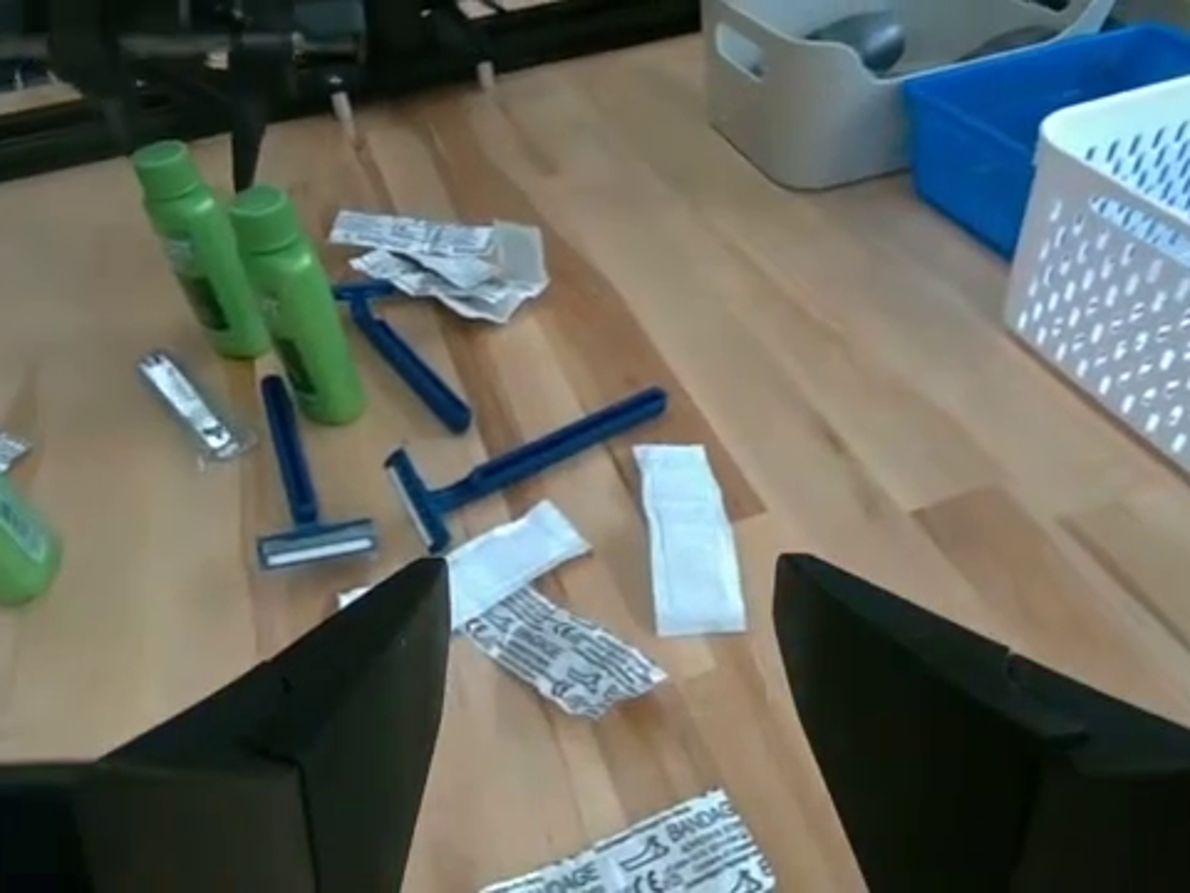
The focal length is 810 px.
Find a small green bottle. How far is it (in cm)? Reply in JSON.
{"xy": [189, 219], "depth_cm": 33.0}
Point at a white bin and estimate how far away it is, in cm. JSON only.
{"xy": [806, 110], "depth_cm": 41.5}
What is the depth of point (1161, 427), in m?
0.28
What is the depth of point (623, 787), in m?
0.23
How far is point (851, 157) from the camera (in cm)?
43.0
